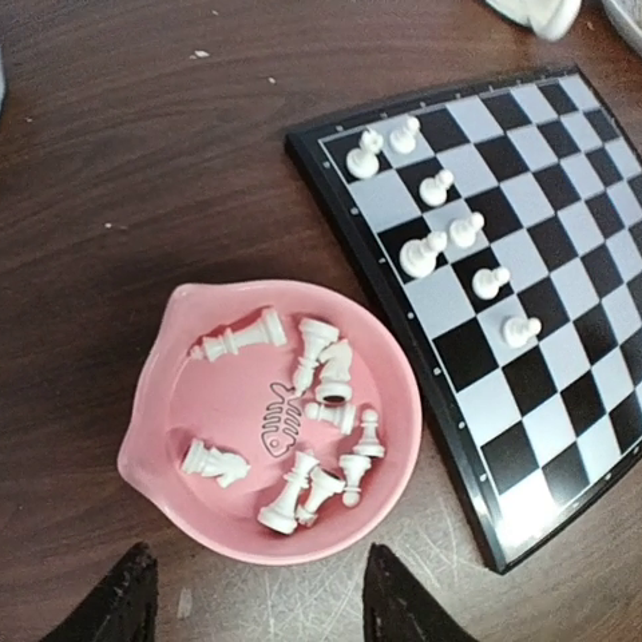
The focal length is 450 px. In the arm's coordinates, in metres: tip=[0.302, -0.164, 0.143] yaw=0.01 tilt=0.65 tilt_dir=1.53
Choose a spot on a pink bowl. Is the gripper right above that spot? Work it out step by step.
Pink bowl: pixel (222, 401)
Where the gripper would land: (252, 498)
Error right in the picture ≈ -0.016 m
Error up in the picture ≈ 0.047 m
Picture right, in the arm's axes = (cos(yaw), sin(yaw)) = (cos(0.01), sin(0.01)) = (1.000, 0.010)
Picture up, in the arm's axes = (-sin(yaw), cos(yaw)) = (-0.010, 1.000)
Move = error right × picture right + error up × picture up = -0.016 × (1.000, 0.010) + 0.047 × (-0.010, 1.000) = (-0.016, 0.047) m
Target = tip + move = (0.302, -0.164) + (-0.016, 0.047) = (0.286, -0.117) m
Length of the move = √((-0.016)² + 0.047²) = 0.050 m
Lined up (within 0.02 m)? 0.050 ≥ 0.02, so no
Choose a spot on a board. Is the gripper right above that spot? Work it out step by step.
Board: pixel (541, 424)
Where the gripper would land: (252, 498)
Error right in the picture ≈ 0.160 m
Error up in the picture ≈ 0.030 m
Picture right, in the arm's axes = (cos(yaw), sin(yaw)) = (cos(0.01), sin(0.01)) = (1.000, 0.010)
Picture up, in the arm's axes = (-sin(yaw), cos(yaw)) = (-0.010, 1.000)
Move = error right × picture right + error up × picture up = 0.160 × (1.000, 0.010) + 0.030 × (-0.010, 1.000) = (0.160, 0.032) m
Target = tip + move = (0.302, -0.164) + (0.160, 0.032) = (0.462, -0.132) m
Length of the move = √(0.160² + 0.032²) = 0.163 m
Lined up (within 0.02 m)? 0.163 ≥ 0.02, so no
